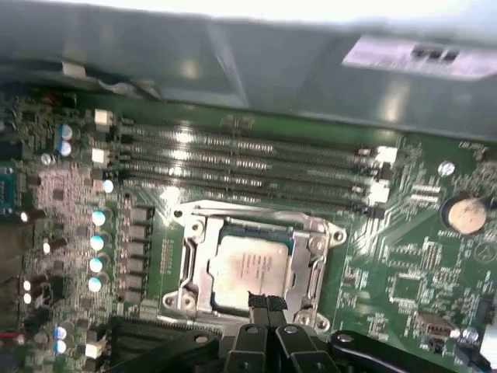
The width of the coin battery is 2.1 centimeters.
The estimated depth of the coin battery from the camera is 16.8 centimeters.
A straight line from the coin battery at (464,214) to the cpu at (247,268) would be 12.5 centimeters long.
